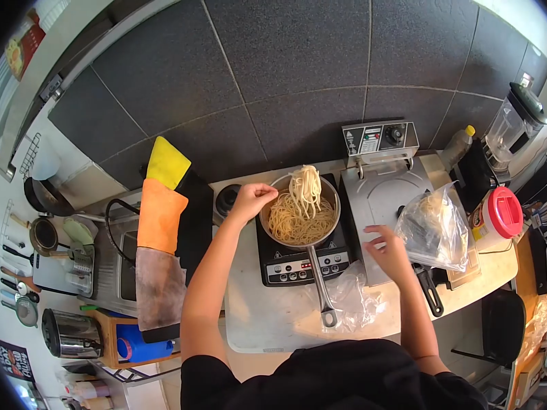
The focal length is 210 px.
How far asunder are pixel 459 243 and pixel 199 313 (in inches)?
21.99

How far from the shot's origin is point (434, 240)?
1.291 ft

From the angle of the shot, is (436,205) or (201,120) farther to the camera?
(201,120)

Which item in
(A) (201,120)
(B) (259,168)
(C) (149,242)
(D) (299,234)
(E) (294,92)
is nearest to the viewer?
(C) (149,242)

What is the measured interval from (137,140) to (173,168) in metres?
0.186

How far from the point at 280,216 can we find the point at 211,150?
295 mm

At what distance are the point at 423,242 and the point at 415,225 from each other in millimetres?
50

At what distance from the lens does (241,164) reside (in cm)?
68.2

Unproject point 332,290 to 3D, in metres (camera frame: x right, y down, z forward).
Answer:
(0.157, 0.231, 0.521)

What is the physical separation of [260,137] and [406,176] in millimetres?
439

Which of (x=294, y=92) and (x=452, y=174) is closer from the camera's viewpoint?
(x=294, y=92)

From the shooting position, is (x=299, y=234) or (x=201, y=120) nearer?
(x=201, y=120)

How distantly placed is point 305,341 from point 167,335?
0.383 meters

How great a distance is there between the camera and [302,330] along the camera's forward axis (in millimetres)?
537

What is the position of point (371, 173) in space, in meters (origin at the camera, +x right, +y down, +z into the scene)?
(0.276, -0.090, 0.547)

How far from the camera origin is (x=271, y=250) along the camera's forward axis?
0.617m

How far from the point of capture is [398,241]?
0.327 m

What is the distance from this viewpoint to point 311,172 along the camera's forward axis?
422mm

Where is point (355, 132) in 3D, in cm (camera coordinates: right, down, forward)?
(21.6, -19.5, 50.8)

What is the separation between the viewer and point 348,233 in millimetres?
579

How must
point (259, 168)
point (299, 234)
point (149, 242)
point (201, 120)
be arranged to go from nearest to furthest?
1. point (149, 242)
2. point (201, 120)
3. point (299, 234)
4. point (259, 168)

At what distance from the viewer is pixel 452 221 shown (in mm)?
355

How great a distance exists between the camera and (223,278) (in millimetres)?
371
